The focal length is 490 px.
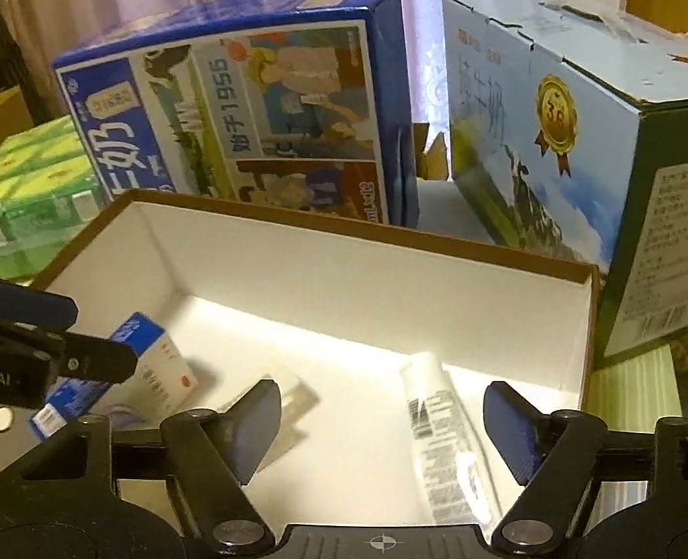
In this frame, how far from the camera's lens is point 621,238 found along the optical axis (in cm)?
22.7

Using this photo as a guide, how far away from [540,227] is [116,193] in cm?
36.9

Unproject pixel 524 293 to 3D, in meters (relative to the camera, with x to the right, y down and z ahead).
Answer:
(0.099, 0.008, 0.260)

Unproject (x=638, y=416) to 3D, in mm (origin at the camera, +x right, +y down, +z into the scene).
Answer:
(197, 94, 281)

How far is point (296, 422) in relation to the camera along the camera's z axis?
32.7 cm

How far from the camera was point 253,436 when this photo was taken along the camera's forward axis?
109mm

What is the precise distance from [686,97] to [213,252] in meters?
0.324

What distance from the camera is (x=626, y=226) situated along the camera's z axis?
0.222 m

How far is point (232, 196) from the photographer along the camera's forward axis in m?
0.387

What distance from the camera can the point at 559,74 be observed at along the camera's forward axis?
237 millimetres

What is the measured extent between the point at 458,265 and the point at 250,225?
0.141m

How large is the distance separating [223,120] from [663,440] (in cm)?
33.4

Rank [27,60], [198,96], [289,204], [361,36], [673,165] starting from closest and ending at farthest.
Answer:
[673,165], [361,36], [198,96], [289,204], [27,60]

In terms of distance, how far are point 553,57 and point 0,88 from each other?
1998 mm

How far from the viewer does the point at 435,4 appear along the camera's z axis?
1.048m

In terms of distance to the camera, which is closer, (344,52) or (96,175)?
(344,52)

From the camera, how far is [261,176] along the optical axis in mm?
365

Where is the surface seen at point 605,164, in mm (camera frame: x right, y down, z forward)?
(131, -58, 218)

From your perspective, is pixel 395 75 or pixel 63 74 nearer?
pixel 395 75

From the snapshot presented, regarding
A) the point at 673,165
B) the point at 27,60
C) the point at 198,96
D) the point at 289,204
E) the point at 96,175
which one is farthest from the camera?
the point at 27,60

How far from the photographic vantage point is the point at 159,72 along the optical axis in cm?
31.8

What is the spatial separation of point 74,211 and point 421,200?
1.160 feet

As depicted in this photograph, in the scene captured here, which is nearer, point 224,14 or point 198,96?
point 224,14
